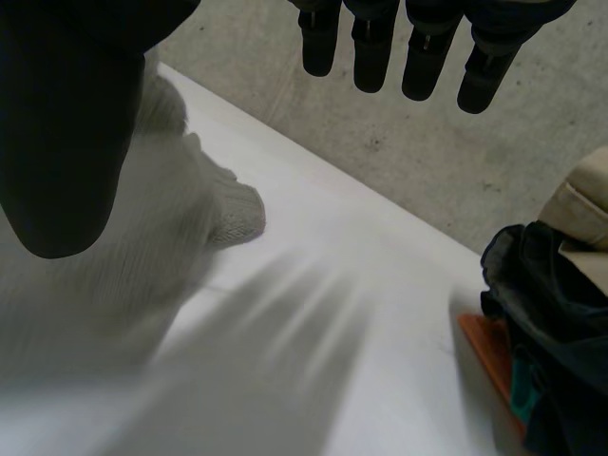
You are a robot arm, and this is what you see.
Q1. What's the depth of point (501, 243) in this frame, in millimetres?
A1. 322 millimetres

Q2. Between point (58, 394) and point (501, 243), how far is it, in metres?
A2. 0.326 metres

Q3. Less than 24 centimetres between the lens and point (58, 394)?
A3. yes

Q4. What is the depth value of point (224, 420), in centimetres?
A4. 17.2 centimetres

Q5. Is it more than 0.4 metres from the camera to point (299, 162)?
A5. yes

